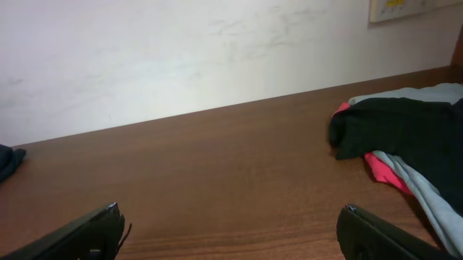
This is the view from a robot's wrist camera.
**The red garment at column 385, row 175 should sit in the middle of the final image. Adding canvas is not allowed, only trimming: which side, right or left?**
Left

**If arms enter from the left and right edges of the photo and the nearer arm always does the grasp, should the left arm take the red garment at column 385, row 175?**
No

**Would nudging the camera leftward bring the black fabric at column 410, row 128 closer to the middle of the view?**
No

